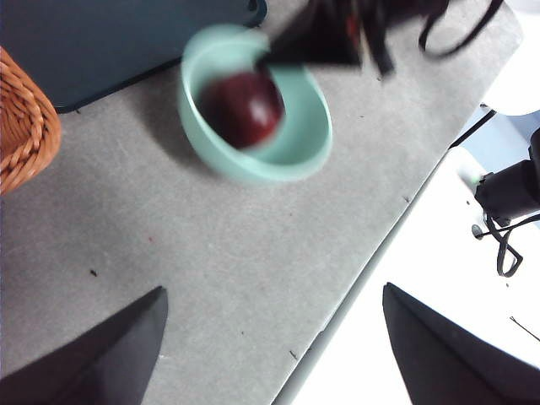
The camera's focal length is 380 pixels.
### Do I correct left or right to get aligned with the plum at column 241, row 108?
left

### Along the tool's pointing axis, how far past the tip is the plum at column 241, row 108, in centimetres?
about 18.9 centimetres

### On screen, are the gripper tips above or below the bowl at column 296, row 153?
below

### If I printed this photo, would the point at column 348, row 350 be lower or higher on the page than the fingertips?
lower

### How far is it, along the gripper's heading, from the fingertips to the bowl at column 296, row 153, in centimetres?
about 22.6 centimetres

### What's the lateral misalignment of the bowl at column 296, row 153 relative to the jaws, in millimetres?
right 17 millimetres

